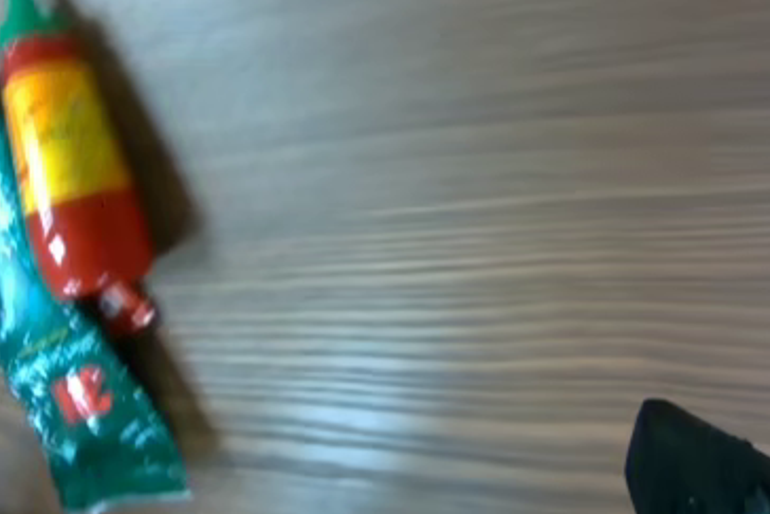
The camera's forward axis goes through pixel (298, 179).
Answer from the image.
<question>Find the mint-green packet in the camera frame (x right, y down, z forward) and report its coordinates in cm.</question>
<answer>(-12.6, 15.8, 43.5)</answer>
<question>Along the camera's axes (x right, y down, z forward), how many cm is the red bottle from the gripper's fingertips in x, in y, and in z? Make each value positive if it lies on that axis's positive side of the fingertips.</question>
<answer>(-11.2, -2.2, 26.0)</answer>
